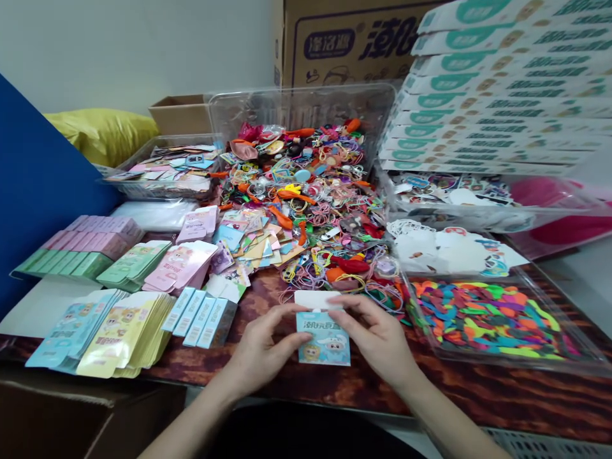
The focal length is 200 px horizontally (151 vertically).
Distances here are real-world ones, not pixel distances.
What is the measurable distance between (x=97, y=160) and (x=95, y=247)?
51.4 cm

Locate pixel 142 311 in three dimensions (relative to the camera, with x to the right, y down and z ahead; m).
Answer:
(-0.274, 0.187, 0.283)

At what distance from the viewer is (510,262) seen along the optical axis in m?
0.50

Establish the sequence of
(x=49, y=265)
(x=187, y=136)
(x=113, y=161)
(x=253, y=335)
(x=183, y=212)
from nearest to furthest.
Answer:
(x=253, y=335) → (x=49, y=265) → (x=183, y=212) → (x=113, y=161) → (x=187, y=136)

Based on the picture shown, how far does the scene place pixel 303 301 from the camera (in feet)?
0.97

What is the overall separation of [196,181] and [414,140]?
0.56 m

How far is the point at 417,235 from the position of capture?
19.59 inches

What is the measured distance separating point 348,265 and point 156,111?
3.114ft

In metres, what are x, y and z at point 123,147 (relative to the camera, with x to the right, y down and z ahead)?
(-0.703, -0.426, 0.626)

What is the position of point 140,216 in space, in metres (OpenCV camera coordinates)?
(-0.486, -0.051, 0.493)

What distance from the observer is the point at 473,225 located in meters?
0.58

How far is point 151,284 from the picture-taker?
1.103 feet

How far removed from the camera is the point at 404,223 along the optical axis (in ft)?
1.70

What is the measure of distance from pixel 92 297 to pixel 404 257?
0.63m

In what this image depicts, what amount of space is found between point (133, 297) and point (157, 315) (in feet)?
0.24

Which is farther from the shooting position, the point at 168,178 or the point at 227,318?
the point at 168,178

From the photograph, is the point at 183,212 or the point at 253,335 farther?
the point at 183,212

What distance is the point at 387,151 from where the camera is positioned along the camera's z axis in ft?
1.80

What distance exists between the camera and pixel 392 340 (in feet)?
0.85

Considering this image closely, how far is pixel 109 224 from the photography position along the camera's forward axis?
1.277 feet

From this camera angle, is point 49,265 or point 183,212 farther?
point 183,212

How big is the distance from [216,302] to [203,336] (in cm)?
6.5

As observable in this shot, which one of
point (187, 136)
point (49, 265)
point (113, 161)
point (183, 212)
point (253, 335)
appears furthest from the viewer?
point (187, 136)
